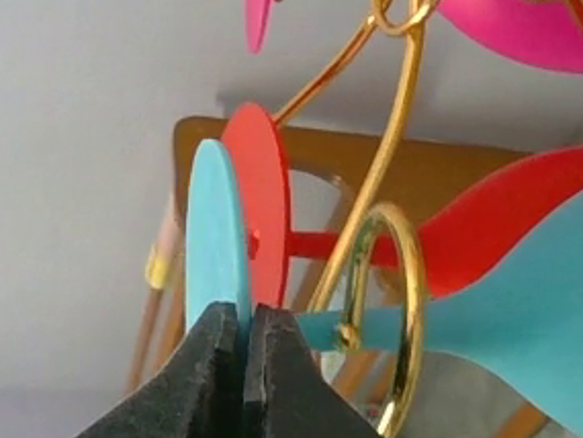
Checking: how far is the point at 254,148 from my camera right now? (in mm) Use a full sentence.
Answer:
From the lens, the point at 254,148 is about 237 millimeters away.
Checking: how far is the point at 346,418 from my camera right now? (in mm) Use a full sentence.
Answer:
From the lens, the point at 346,418 is about 97 millimeters away.
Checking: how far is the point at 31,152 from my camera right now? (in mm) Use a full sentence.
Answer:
From the lens, the point at 31,152 is about 685 millimeters away.
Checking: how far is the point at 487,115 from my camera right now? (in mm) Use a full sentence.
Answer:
From the lens, the point at 487,115 is about 678 millimeters away.
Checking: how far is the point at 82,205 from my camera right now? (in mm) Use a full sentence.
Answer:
From the lens, the point at 82,205 is about 749 millimeters away.
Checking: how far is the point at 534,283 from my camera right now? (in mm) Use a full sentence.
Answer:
From the lens, the point at 534,283 is about 174 millimeters away.
